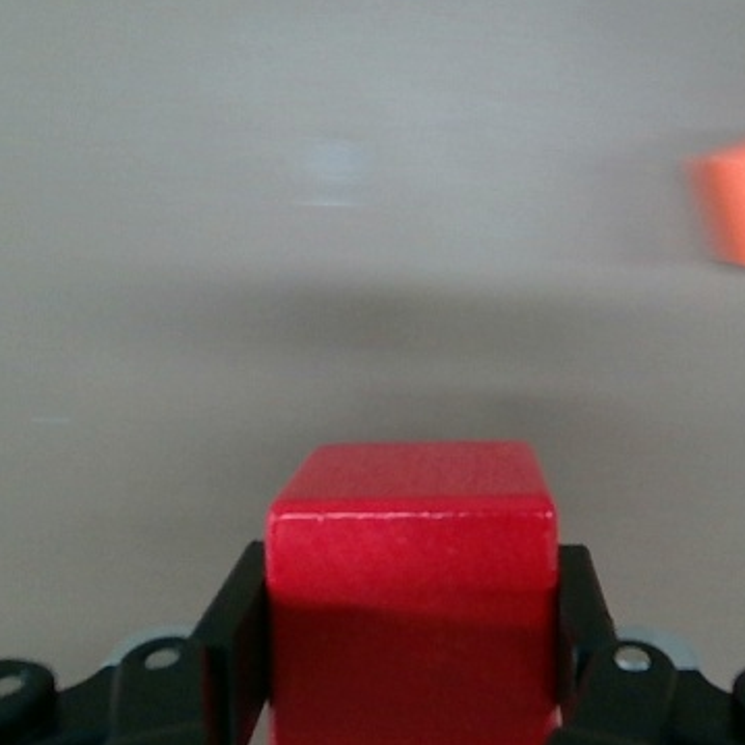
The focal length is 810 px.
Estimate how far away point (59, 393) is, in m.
0.36
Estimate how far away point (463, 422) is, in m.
0.37
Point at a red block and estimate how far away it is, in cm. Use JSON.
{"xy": [411, 553], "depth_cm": 13.7}
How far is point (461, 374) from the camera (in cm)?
37.1
